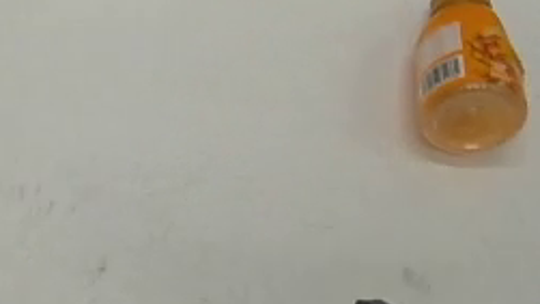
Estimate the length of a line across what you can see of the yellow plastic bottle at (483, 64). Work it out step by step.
Real span ≈ 6.0 cm
Endpoints: (417, 69), (520, 62)
Span in pixels = √((520 - 417)² + (69 - 62)²) = 103 px
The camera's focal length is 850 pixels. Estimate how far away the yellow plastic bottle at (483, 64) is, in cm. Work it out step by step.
Depth = focal length · real span / span in pixels = 850 · 6.0 / 103 = 49.5 cm
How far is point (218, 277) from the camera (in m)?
0.526
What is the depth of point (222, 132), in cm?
56.5
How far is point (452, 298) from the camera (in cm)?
52.0
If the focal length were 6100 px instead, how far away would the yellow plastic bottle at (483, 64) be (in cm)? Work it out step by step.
Depth = focal length · real span / span in pixels = 6100 · 6.0 / 103 = 355.3 cm
